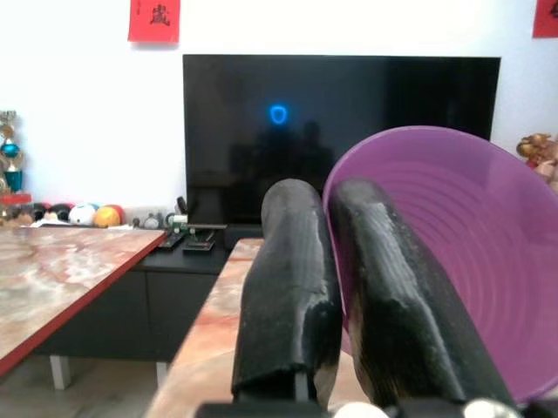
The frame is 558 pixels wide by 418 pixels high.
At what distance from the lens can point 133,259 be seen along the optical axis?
2.310 ft

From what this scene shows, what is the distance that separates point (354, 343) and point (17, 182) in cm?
170.7

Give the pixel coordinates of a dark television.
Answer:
(339,131)

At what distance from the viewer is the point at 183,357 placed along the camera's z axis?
39.9cm

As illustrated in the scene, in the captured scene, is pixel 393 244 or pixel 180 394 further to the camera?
pixel 180 394

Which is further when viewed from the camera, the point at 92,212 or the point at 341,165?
the point at 92,212

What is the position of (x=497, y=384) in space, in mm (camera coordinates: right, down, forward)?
(35, 29, 56)

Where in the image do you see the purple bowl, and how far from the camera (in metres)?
[435,236], 0.125 metres

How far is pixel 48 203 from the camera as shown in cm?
143.7

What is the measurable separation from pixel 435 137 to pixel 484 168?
1.9 centimetres

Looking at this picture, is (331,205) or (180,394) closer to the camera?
(331,205)

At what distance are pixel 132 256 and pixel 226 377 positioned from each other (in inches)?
16.52

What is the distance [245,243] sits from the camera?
816mm

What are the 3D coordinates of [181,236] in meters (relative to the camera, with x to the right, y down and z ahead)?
(-0.360, 0.116, 1.312)

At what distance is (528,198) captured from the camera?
9.9cm

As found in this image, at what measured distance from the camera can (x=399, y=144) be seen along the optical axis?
0.104m

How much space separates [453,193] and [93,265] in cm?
67.4

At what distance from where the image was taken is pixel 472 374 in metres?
0.056

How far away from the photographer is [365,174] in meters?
0.108
